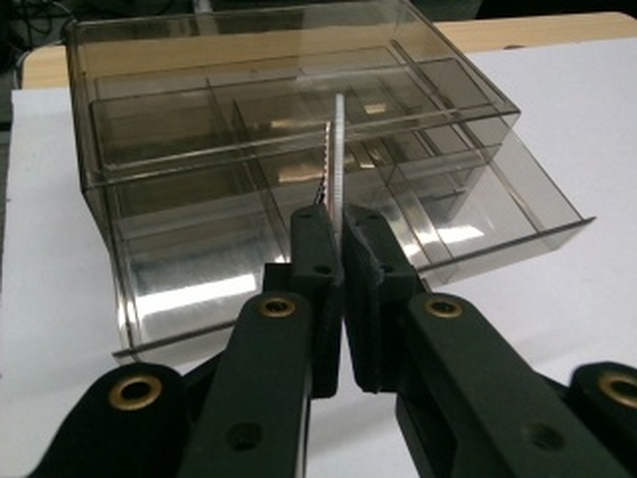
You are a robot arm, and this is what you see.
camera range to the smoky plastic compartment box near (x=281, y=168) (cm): 21.4
